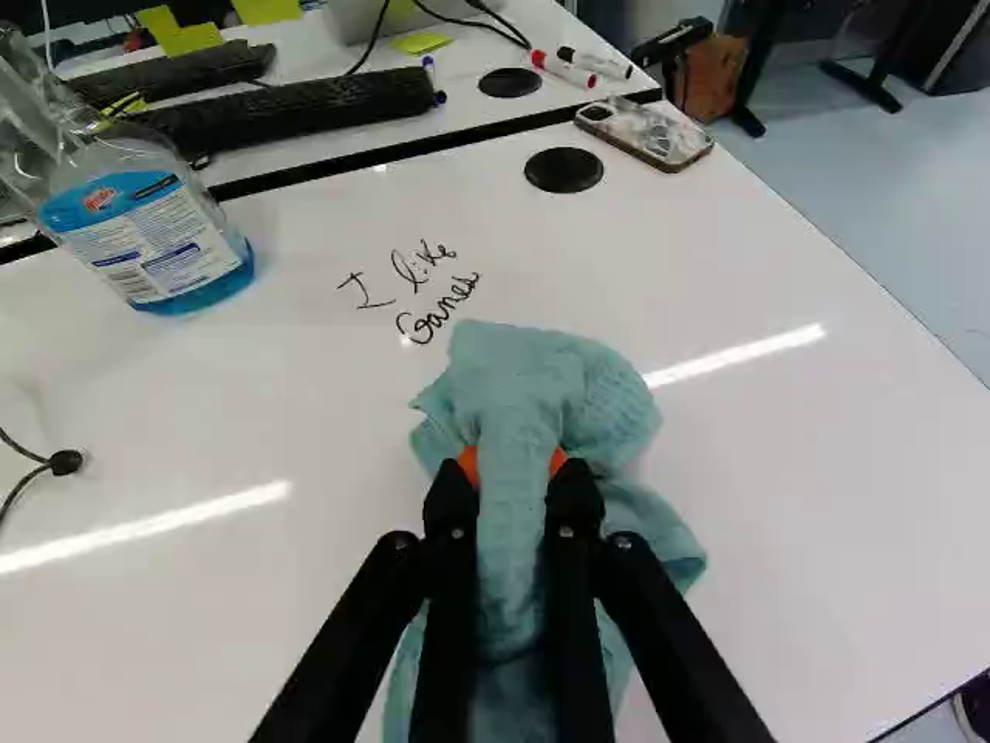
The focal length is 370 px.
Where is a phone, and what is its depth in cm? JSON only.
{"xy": [669, 143], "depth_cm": 41.9}
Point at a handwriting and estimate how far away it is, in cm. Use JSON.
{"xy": [421, 332], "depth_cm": 31.2}
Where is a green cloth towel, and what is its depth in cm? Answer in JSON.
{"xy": [520, 390], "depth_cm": 15.6}
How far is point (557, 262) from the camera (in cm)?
34.6
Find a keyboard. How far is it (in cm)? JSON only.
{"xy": [163, 78], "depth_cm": 55.1}
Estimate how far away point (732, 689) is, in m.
0.083
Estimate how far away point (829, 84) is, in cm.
206.7
